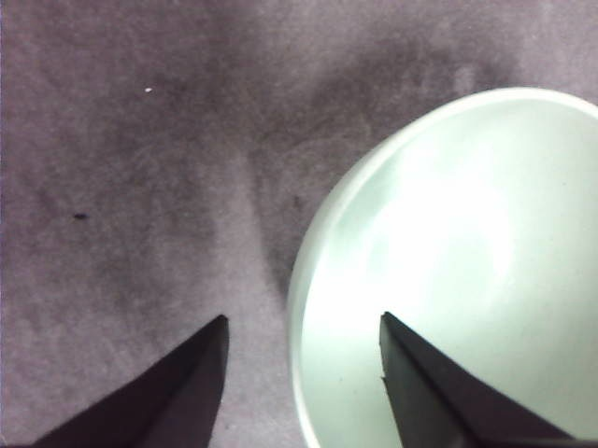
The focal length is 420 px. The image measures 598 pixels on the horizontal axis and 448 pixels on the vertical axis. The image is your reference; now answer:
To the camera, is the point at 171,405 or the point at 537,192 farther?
the point at 537,192

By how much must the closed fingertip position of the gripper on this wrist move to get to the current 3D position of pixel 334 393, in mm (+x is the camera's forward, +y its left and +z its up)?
(17, -8, -26)

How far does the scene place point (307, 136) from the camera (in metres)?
0.161

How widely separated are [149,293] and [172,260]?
0.047 ft

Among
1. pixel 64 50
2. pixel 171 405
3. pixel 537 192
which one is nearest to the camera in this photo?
pixel 171 405

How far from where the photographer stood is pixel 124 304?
15.1 centimetres

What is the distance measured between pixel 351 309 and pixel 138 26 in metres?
0.125

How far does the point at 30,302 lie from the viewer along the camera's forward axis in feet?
0.469

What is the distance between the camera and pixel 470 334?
0.178 metres

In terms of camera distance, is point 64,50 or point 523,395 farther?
point 523,395

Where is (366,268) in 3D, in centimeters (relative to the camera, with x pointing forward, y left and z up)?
(16.8, -2.4, -1.7)

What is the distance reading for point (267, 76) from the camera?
0.506 ft

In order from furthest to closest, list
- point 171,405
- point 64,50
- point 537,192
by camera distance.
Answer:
1. point 537,192
2. point 64,50
3. point 171,405

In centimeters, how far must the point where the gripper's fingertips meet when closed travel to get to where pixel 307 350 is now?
1.8

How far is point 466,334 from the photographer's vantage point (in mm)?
179

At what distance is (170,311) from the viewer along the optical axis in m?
0.155

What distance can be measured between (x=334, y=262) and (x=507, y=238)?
7.4cm

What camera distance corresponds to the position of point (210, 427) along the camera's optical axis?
0.346 feet

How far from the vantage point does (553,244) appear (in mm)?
167

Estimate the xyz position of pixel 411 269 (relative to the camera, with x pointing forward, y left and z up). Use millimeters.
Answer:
(174, -43, -18)

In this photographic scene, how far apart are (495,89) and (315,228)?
4.53 inches

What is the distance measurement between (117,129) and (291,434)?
5.32 inches

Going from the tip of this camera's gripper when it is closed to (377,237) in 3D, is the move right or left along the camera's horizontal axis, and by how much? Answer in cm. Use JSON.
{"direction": "right", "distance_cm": 2.7}

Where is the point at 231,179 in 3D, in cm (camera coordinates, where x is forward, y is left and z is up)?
(15.5, 2.7, 1.6)

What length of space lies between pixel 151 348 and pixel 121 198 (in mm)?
56

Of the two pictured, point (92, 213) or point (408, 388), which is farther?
point (92, 213)

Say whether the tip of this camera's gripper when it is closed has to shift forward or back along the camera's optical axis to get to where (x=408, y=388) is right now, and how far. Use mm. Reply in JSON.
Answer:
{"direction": "back", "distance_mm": 26}
